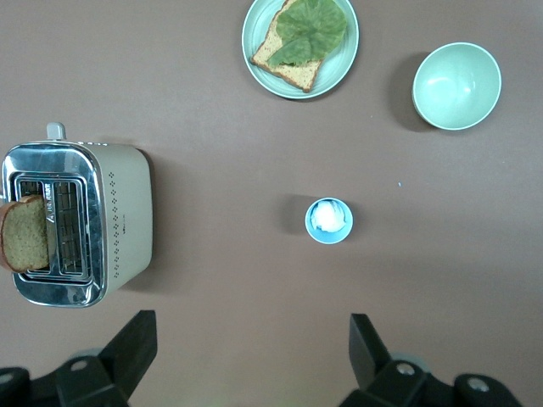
closer to viewer the spot at pixel (367,47) vs the spot at pixel (201,286)	The spot at pixel (367,47).
sensor-to-spot at pixel (408,123) distance	586 mm.
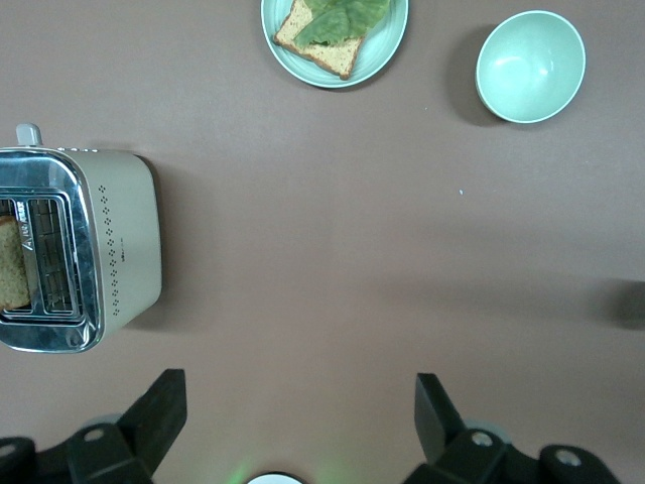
sensor-to-spot at pixel (434,218) distance	596 mm.
